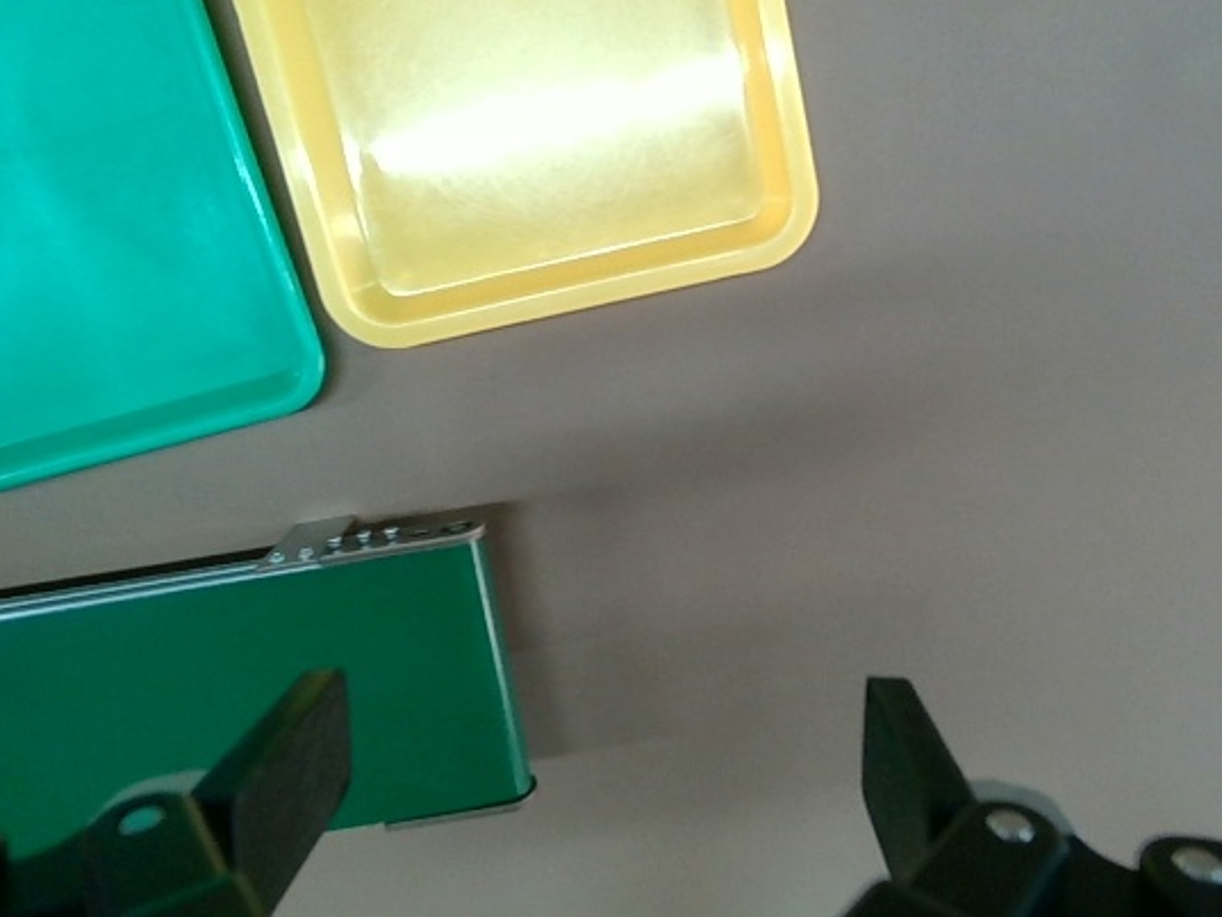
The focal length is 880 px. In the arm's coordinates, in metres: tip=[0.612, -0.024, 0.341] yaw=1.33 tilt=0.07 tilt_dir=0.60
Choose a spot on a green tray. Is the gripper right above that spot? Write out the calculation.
Green tray: at (124, 310)
Where the gripper would land: (617, 386)
Error right in the picture ≈ -0.268 m
Error up in the picture ≈ 0.046 m
Picture right, in the arm's axes = (cos(yaw), sin(yaw)) = (cos(1.33), sin(1.33)) = (0.238, 0.971)
Picture up, in the arm's axes = (-sin(yaw), cos(yaw)) = (-0.971, 0.238)
Move = error right × picture right + error up × picture up = -0.268 × (0.238, 0.971) + 0.046 × (-0.971, 0.238) = (-0.108, -0.249) m
Target = tip + move = (0.612, -0.024) + (-0.108, -0.249) = (0.504, -0.273) m
Length of the move = √((-0.108)² + (-0.249)²) = 0.271 m
Lined up (within 0.02 m)? 0.271 ≥ 0.02, so no
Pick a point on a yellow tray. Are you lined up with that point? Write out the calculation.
Yellow tray: at (517, 30)
Where the gripper would land: (617, 386)
Error right in the picture ≈ -0.049 m
Error up in the picture ≈ 0.192 m
Picture right, in the arm's axes = (cos(yaw), sin(yaw)) = (cos(1.33), sin(1.33)) = (0.238, 0.971)
Picture up, in the arm's axes = (-sin(yaw), cos(yaw)) = (-0.971, 0.238)
Move = error right × picture right + error up × picture up = -0.049 × (0.238, 0.971) + 0.192 × (-0.971, 0.238) = (-0.198, -0.002) m
Target = tip + move = (0.612, -0.024) + (-0.198, -0.002) = (0.414, -0.026) m
Length of the move = √((-0.198)² + (-0.002)²) = 0.198 m
Lined up (within 0.02 m)? 0.198 ≥ 0.02, so no
